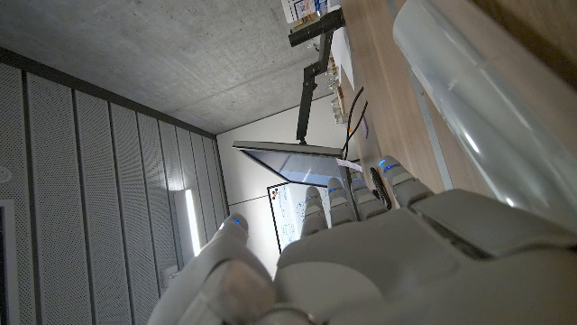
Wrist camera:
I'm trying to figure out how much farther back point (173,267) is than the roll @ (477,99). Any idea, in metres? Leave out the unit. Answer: 1.45
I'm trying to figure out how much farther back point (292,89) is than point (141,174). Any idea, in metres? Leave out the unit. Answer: 0.50
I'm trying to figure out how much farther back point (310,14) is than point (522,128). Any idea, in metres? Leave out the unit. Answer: 0.91
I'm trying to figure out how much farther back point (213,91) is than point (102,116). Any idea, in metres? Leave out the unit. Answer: 0.37
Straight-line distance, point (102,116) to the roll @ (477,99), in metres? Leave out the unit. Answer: 1.86
